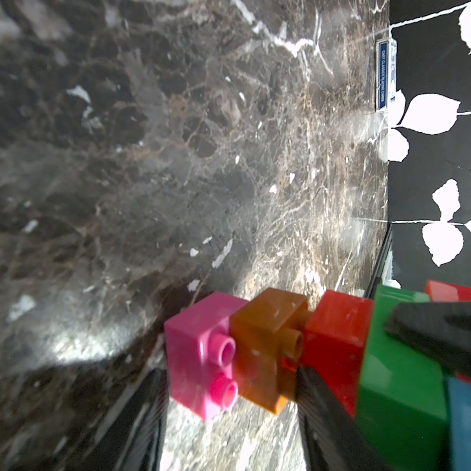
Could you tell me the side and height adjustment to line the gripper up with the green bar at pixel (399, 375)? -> right: 46 millimetres / up: 23 millimetres
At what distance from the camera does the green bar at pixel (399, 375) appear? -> approx. 71 millimetres
